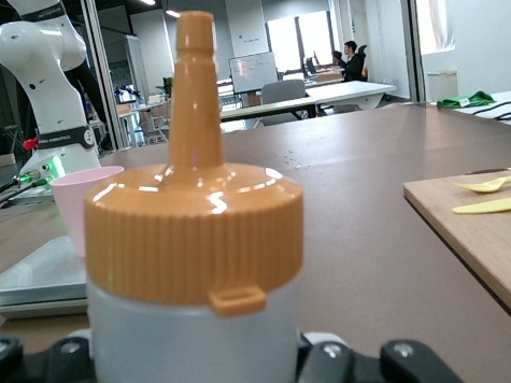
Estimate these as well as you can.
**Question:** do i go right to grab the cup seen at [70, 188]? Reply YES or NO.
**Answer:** NO.

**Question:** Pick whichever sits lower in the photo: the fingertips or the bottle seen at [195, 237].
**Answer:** The fingertips.

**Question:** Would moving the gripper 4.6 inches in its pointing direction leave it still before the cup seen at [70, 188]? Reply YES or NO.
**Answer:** YES.

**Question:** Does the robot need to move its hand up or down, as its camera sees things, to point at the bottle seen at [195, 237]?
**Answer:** Up.

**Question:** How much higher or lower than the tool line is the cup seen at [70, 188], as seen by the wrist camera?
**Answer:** Up by 0.1 inches.

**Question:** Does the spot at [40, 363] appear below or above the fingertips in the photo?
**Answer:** Below.

